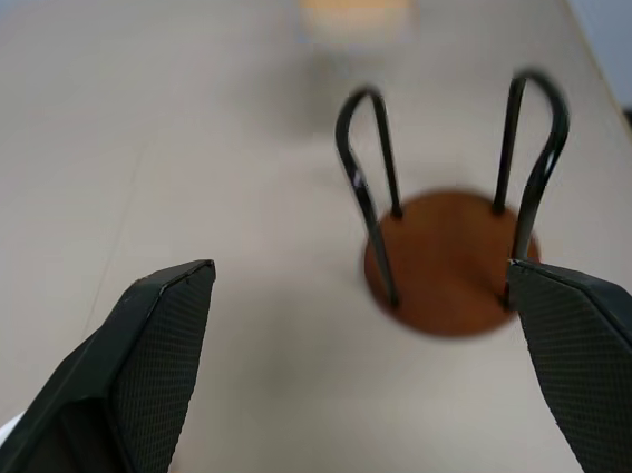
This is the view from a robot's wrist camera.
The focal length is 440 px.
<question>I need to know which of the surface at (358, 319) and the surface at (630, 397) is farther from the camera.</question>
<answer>The farther one is the surface at (358, 319).</answer>
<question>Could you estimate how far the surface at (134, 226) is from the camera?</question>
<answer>Somewhere near 0.368 m.</answer>
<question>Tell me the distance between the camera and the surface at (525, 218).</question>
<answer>Close to 0.188 m.</answer>
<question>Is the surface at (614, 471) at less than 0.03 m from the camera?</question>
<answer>No.</answer>
